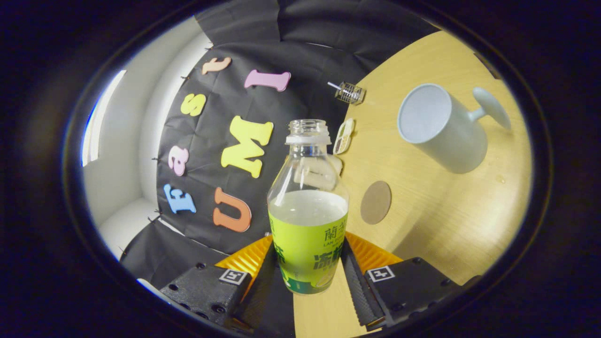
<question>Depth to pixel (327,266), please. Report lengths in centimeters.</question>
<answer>Depth: 10.0 centimeters.</answer>
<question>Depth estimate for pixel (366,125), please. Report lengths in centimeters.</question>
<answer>About 44.5 centimeters from the camera.</answer>
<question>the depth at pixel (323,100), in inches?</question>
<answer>It's about 27.8 inches away.</answer>
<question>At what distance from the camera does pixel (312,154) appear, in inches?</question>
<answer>Around 3.9 inches.</answer>
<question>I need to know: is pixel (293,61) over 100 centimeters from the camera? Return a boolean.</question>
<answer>False</answer>
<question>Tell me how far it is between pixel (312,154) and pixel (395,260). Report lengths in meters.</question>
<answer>Close to 0.104 meters.</answer>
